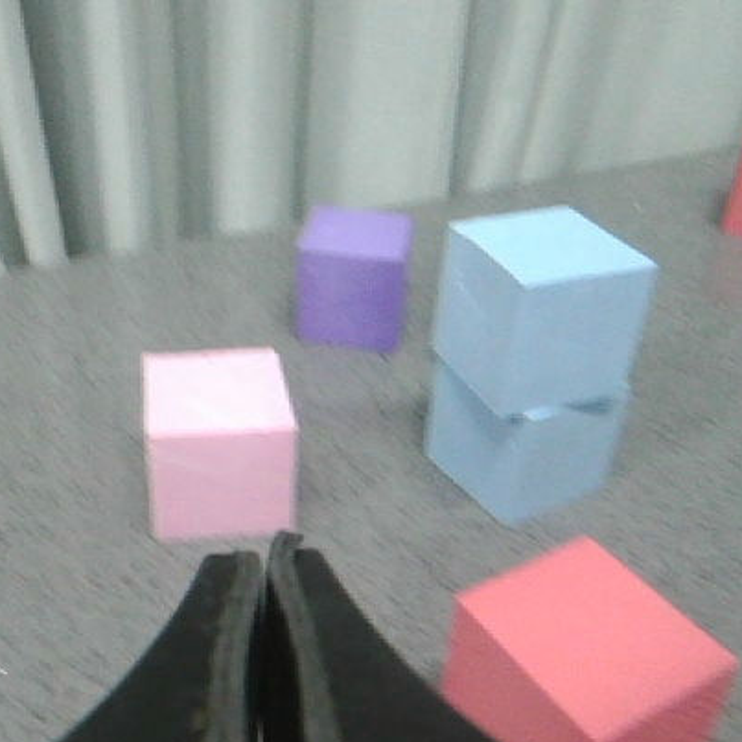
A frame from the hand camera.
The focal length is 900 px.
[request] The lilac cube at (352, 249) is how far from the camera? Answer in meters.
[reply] Around 0.506 m.
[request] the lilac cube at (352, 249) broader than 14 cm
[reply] No
